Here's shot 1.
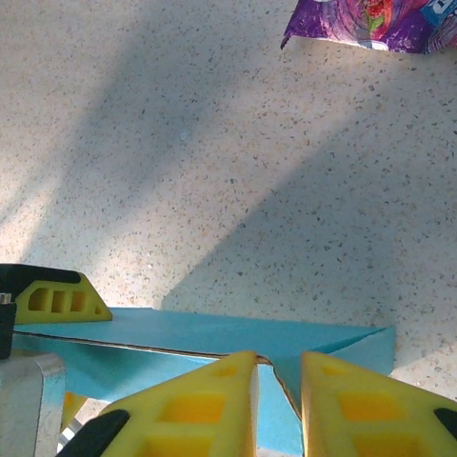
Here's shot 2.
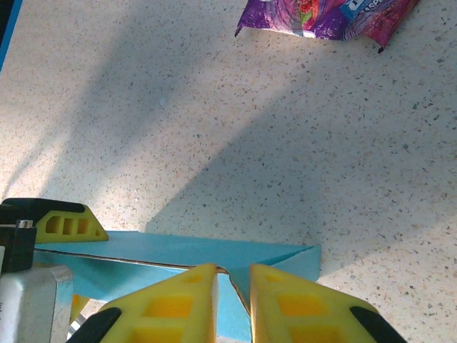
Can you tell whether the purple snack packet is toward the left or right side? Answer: Right.
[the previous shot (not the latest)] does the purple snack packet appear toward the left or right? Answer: Right.
